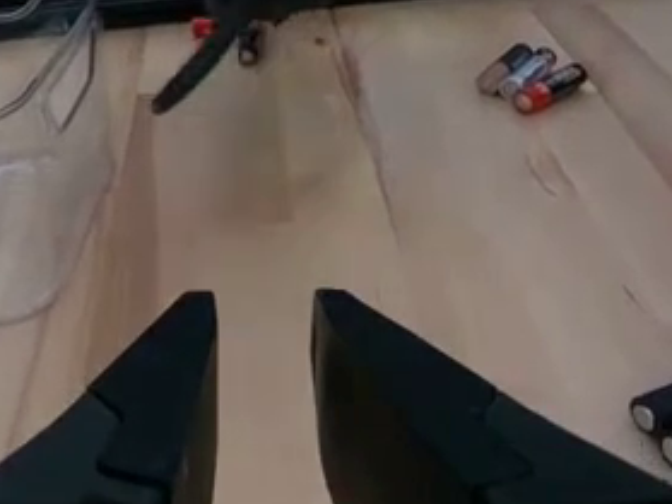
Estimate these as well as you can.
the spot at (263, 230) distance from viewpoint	15.1 inches
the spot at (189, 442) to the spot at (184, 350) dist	0.6 inches
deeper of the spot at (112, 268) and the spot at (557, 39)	the spot at (557, 39)
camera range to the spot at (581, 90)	19.0 inches
